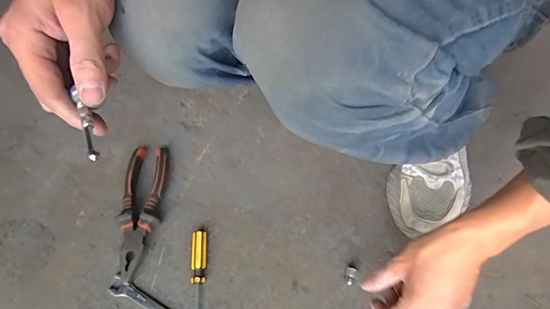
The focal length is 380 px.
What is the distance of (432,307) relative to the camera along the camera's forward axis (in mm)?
360

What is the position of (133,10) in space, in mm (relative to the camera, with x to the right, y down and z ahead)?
(-99, -100, 263)

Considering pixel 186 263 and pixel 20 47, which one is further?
pixel 186 263

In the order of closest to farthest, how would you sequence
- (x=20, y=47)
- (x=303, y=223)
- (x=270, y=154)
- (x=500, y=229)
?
1. (x=20, y=47)
2. (x=500, y=229)
3. (x=303, y=223)
4. (x=270, y=154)

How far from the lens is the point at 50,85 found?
251mm

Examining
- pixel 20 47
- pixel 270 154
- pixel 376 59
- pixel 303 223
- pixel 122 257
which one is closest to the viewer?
pixel 376 59

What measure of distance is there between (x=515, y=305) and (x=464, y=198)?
0.15 meters

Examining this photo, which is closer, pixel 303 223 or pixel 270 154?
pixel 303 223

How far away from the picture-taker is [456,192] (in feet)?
1.66

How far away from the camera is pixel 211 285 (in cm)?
49.1

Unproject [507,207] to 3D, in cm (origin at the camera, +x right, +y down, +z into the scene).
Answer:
(21.0, 4.8, 34.1)

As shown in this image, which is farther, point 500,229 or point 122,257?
point 122,257

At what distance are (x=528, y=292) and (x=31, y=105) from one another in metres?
0.79

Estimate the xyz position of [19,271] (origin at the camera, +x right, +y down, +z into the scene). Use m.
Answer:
(-0.334, 0.153, 0.492)

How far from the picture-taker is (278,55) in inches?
8.35

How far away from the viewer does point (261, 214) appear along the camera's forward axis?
1.767 ft

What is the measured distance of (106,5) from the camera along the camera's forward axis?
25.4cm

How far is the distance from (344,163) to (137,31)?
0.38 meters

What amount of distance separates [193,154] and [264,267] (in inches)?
7.93

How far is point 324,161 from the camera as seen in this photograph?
580 millimetres

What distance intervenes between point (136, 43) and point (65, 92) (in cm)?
5.9

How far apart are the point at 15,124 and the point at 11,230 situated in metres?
0.18

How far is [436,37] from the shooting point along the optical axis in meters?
0.21
